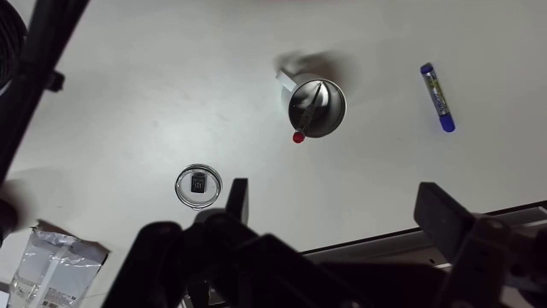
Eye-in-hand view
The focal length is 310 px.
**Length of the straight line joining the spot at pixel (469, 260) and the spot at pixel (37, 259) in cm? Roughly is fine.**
71 cm

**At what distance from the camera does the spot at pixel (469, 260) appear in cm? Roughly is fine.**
9 cm

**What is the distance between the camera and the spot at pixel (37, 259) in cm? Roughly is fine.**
58 cm

